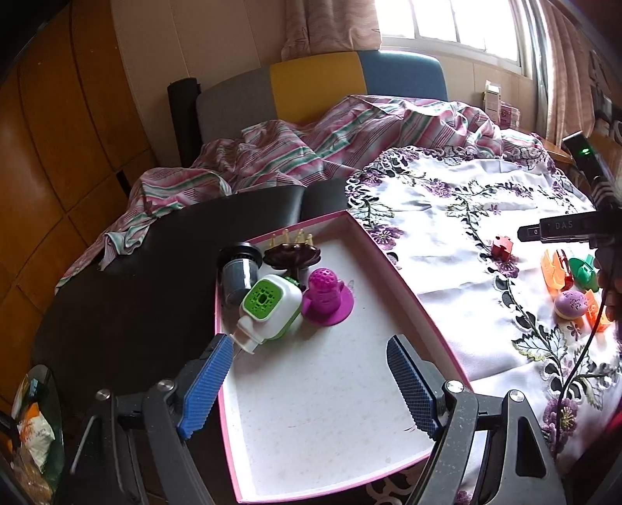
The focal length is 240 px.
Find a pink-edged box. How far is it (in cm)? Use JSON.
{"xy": [316, 418], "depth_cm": 17.0}
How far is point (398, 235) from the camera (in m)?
0.315
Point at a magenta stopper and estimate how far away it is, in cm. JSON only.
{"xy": [327, 298], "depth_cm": 22.6}
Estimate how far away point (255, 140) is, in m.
0.734
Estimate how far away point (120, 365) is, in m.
0.241
